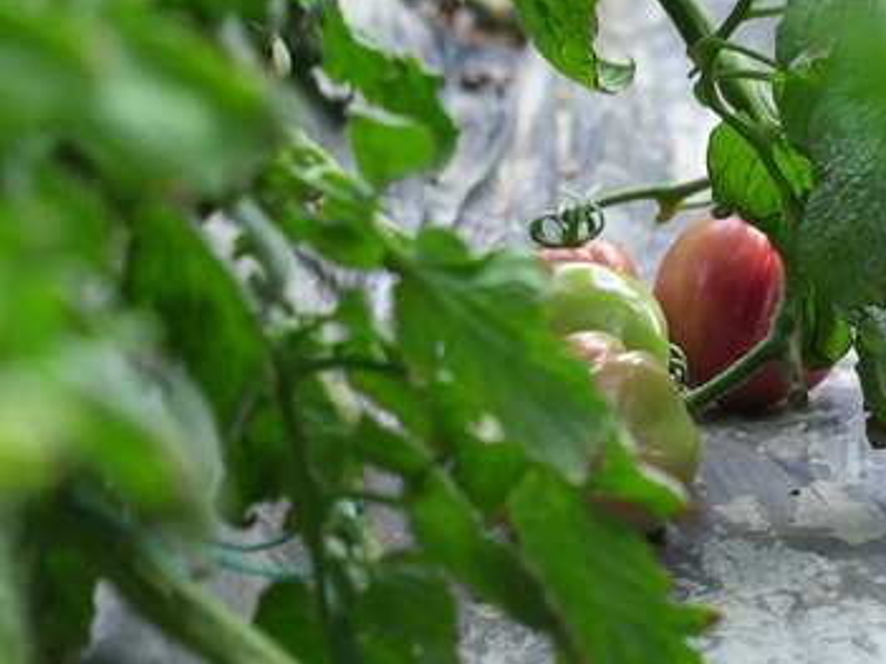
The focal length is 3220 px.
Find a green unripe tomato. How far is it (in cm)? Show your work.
Position in the image: (649, 412)
Endpoints: (614, 357), (692, 478)
Span in pixels = sqrt((692 - 614)^2 + (478 - 357)^2) = 144 px
Physical span ≈ 5.2 cm
Distance = focal length * physical span / span in pixels = 3220 * 5.2 / 144 = 116.3 cm
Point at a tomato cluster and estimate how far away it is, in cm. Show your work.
Position in the image: (680, 314)
Endpoints: (614, 511), (750, 225)
Span in pixels = sqrt((750 - 614)^2 + (511 - 225)^2) = 317 px
Physical span ≈ 12.2 cm
Distance = focal length * physical span / span in pixels = 3220 * 12.2 / 317 = 123.9 cm
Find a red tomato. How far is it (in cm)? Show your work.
Position in the image: (725, 304)
Endpoints: (700, 220), (756, 407)
Span in pixels = sqrt((756 - 700)^2 + (407 - 220)^2) = 195 px
Physical span ≈ 7.9 cm
Distance = focal length * physical span / span in pixels = 3220 * 7.9 / 195 = 130.5 cm
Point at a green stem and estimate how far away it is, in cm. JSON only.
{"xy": [316, 533], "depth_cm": 82.5}
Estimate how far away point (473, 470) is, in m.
0.847
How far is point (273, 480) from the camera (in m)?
0.847
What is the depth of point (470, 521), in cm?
82.9
